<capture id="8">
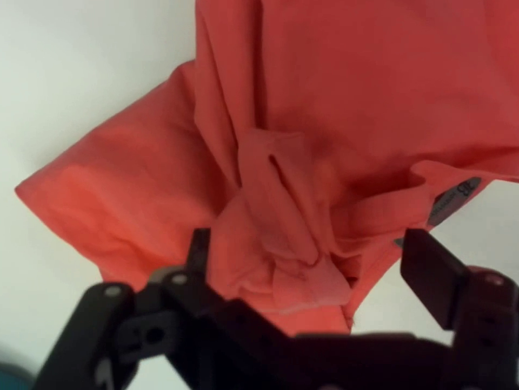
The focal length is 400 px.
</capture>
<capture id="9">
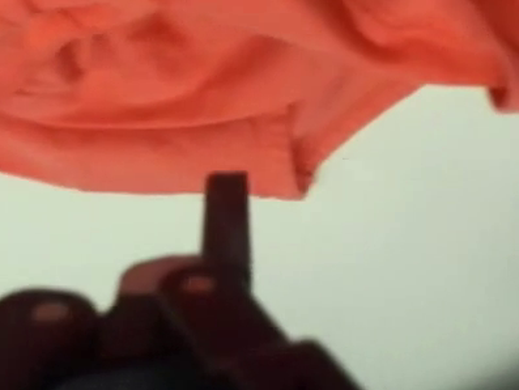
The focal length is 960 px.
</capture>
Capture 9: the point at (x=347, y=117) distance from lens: 35.4 centimetres
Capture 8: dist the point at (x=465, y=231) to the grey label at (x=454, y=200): 5.5 centimetres
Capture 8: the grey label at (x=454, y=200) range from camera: 23.7 centimetres
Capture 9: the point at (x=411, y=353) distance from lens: 46.9 centimetres
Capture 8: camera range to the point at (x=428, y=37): 20.9 centimetres
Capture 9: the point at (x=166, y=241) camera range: 41.4 centimetres
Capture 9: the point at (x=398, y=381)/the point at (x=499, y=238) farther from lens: The point at (x=398, y=381)
